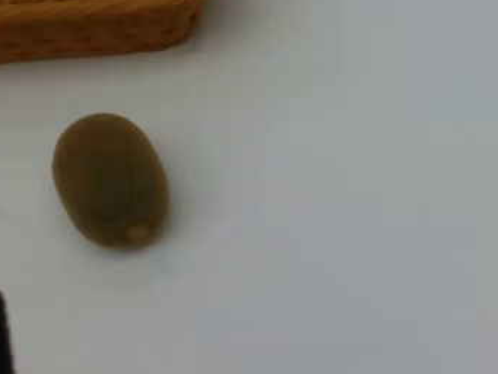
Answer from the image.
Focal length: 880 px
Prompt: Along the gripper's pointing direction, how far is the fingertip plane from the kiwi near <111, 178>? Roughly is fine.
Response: Approximately 11 inches.

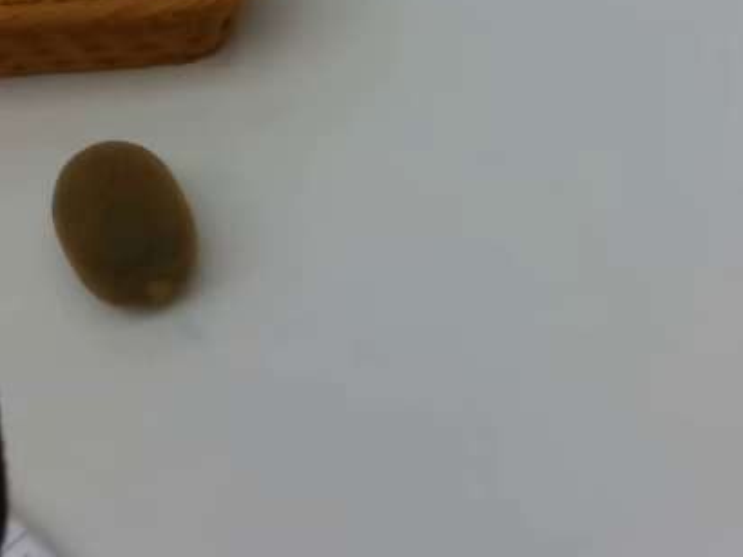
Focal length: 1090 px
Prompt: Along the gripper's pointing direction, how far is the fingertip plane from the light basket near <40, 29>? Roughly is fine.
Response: Approximately 15 inches.

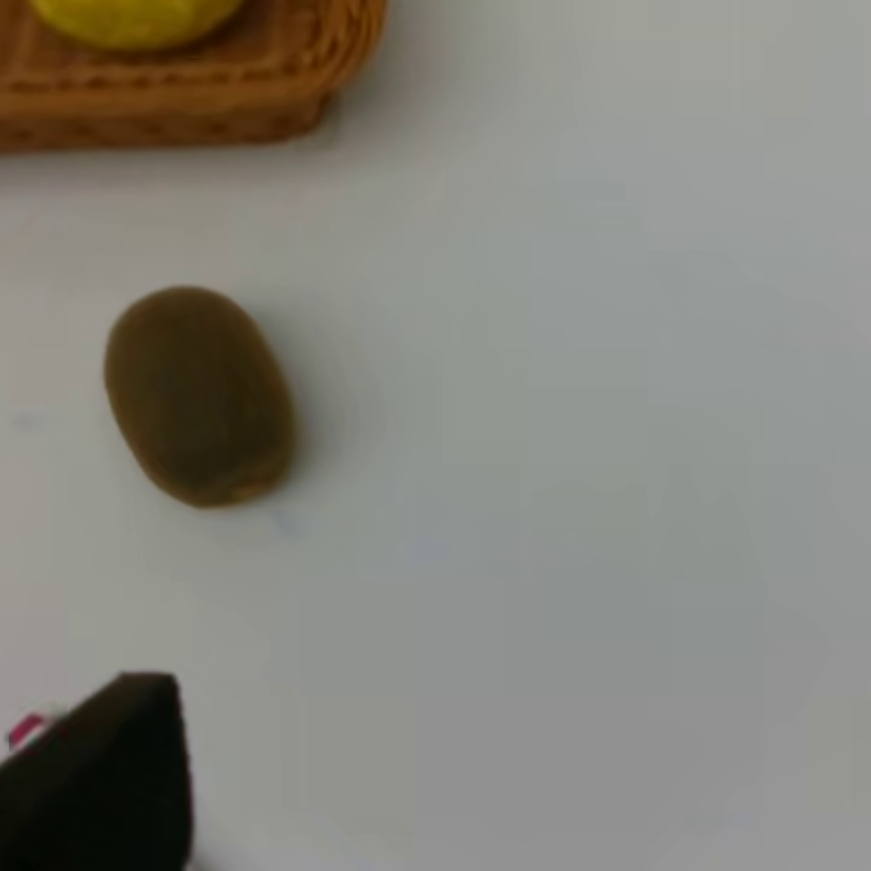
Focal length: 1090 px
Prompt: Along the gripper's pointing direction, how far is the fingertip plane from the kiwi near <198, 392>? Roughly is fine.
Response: Approximately 9 inches.

